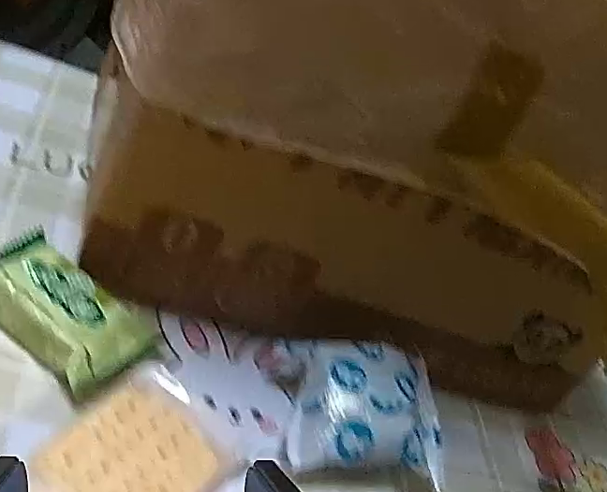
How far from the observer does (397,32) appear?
0.818ft

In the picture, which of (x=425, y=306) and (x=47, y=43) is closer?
(x=425, y=306)

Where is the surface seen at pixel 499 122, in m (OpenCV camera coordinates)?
(0.081, -0.051, 0.278)

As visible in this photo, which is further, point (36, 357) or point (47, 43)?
point (47, 43)

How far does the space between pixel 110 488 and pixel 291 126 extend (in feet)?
0.484

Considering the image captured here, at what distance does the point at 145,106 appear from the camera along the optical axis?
25.5 cm

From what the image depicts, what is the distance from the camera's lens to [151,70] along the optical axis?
249mm

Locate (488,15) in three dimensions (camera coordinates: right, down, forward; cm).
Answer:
(7.2, -8.6, 24.8)

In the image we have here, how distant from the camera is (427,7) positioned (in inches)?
9.64

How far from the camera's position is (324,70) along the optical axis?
0.838ft

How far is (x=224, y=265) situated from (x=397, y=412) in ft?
0.325

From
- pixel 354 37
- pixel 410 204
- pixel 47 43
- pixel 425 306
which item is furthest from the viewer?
pixel 47 43

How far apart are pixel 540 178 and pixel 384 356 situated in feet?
0.364

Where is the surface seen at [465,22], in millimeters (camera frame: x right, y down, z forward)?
(63, -82, 250)

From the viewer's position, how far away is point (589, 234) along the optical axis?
26.9cm

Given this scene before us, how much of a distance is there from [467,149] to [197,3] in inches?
4.81

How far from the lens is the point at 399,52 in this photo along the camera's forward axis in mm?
254

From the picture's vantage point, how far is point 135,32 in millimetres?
275

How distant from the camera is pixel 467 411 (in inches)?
15.02

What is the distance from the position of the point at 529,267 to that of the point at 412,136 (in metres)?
0.102

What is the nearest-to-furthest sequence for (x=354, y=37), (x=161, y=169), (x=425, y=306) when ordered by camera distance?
(x=354, y=37)
(x=161, y=169)
(x=425, y=306)

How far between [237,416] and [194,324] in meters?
0.053

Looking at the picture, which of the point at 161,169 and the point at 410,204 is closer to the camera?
the point at 161,169
